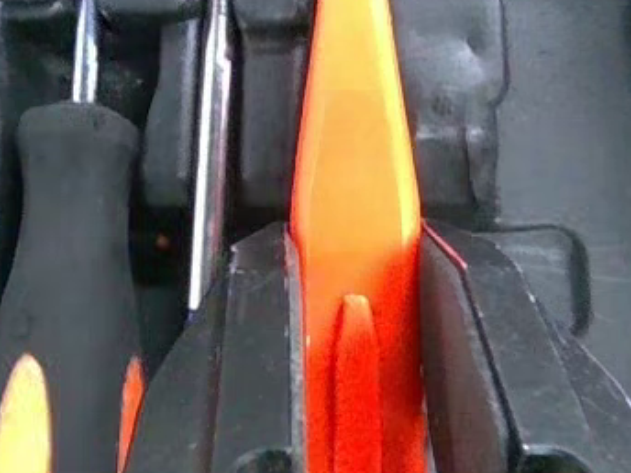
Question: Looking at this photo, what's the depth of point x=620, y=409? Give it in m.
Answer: 0.065 meters

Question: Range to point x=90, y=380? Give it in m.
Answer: 0.097 meters

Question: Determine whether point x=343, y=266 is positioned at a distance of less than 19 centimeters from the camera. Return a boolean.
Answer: true

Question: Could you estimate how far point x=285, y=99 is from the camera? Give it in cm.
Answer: 10.9 centimeters

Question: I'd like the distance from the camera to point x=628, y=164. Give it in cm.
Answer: 12.0 centimeters

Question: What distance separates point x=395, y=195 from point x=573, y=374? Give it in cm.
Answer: 3.4 centimeters

